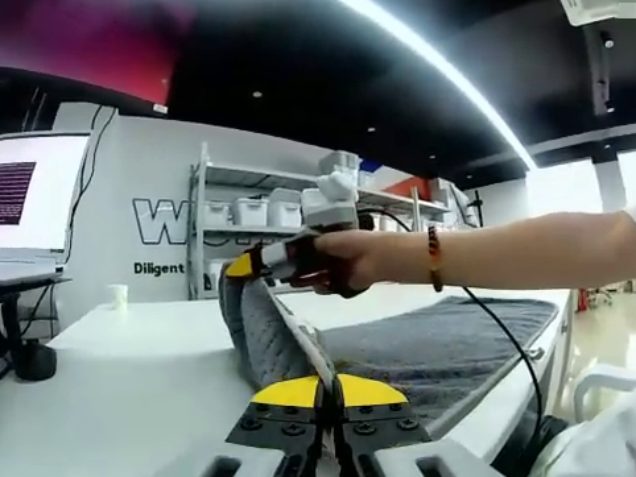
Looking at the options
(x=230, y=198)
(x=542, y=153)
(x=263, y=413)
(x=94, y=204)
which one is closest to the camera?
(x=263, y=413)

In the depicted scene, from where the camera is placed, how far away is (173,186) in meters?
2.595

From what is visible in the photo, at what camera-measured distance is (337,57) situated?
7.551 ft

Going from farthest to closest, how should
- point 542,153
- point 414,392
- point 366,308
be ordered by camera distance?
point 542,153 → point 366,308 → point 414,392

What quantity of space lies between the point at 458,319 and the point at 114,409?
22.13 inches

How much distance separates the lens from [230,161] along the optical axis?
300.9 centimetres

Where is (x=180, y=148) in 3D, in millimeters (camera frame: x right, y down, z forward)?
(-1494, -995, 2661)

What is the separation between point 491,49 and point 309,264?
311.7 centimetres

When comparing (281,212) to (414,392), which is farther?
(281,212)

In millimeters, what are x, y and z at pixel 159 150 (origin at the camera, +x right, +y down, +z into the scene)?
(-1677, -946, 2509)

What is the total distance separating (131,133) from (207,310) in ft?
8.375

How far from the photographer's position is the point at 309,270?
0.352 meters

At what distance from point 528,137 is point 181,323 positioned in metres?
5.103

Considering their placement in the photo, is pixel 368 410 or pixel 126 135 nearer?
pixel 368 410

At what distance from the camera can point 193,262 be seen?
240.1 cm

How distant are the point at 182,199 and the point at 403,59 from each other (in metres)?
2.669

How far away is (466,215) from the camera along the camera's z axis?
2063 mm

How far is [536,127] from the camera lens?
3.109m

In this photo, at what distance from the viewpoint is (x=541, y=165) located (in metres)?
3.877

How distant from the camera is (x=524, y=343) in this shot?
11.08 inches

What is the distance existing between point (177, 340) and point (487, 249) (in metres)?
0.491

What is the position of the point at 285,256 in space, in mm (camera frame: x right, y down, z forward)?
(-39, 21, 335)

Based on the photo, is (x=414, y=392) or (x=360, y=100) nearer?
(x=414, y=392)
